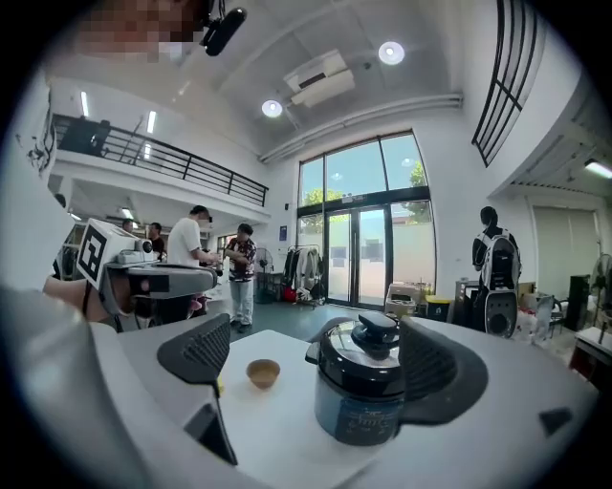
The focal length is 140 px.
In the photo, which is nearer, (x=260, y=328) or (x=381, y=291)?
(x=260, y=328)

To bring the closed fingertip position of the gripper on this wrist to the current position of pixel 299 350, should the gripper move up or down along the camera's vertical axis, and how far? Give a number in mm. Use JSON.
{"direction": "down", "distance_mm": 494}

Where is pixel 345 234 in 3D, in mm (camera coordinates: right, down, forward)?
(1110, -428, 4191)

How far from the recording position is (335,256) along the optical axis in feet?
14.260

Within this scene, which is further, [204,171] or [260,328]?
[204,171]

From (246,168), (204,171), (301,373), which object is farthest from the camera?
(246,168)

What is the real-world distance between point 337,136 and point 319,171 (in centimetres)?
137.9

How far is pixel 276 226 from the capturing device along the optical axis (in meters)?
5.472

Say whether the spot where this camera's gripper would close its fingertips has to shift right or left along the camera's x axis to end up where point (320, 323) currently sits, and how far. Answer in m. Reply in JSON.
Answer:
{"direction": "right", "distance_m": 0.282}

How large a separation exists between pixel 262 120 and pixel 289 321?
7.052 m

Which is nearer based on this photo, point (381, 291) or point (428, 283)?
point (428, 283)

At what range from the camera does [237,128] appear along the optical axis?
440.9 cm

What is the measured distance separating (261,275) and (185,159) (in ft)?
15.021

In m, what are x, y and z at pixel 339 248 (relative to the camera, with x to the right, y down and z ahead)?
(0.952, -0.002, 4.271)

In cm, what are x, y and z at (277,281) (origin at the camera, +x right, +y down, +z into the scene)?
(-105.9, 112.9, 490.1)

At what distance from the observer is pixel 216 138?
13.233ft

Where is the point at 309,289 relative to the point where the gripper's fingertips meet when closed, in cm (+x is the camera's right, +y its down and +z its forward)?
(4.1, 121.3, 425.0)

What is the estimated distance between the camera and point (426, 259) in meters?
2.892

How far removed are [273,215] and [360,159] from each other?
12.389 ft

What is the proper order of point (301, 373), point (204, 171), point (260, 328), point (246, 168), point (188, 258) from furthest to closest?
point (246, 168) > point (204, 171) > point (260, 328) > point (188, 258) > point (301, 373)

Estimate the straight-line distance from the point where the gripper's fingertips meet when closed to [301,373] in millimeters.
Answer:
623

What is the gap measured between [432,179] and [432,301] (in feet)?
9.260

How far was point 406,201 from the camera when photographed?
3196 millimetres

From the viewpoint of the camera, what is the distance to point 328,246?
14.765 feet

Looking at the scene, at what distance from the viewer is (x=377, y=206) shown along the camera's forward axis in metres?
3.677

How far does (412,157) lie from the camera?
3116 mm

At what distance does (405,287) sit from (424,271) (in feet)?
2.294
